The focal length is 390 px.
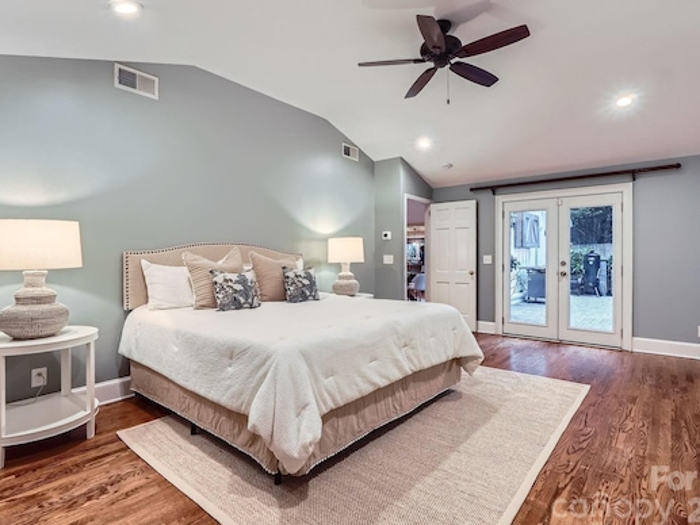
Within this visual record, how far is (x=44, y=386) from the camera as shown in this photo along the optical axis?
9.33 feet

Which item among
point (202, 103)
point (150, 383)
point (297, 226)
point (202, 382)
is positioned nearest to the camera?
point (202, 382)

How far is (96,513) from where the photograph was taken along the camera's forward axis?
1793mm

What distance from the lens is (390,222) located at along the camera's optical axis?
5500 mm

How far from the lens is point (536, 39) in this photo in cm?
293

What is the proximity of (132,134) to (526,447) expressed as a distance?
3.70 metres

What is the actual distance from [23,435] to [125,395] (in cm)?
101

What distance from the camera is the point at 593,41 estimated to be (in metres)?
2.87

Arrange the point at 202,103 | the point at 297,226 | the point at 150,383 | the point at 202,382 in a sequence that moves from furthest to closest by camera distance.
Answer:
1. the point at 297,226
2. the point at 202,103
3. the point at 150,383
4. the point at 202,382

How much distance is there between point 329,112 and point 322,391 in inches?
143

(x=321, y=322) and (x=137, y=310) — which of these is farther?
(x=137, y=310)

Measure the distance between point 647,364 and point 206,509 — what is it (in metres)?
4.40

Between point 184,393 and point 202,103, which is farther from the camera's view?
point 202,103

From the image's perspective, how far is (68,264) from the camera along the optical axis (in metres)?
2.43

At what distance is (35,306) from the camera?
7.73 feet

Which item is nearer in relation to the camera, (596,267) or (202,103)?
(202,103)

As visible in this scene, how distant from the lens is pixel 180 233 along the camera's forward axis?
11.7 feet

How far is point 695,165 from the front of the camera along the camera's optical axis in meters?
4.19

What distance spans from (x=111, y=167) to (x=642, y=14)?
4034 mm

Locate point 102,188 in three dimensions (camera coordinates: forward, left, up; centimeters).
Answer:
(306, 194, 58)

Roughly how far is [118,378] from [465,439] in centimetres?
270

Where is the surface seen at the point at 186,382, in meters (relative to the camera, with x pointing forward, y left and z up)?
(2.36, 0.98, -0.72)

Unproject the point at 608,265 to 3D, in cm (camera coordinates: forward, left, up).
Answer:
(474, -321, -4)
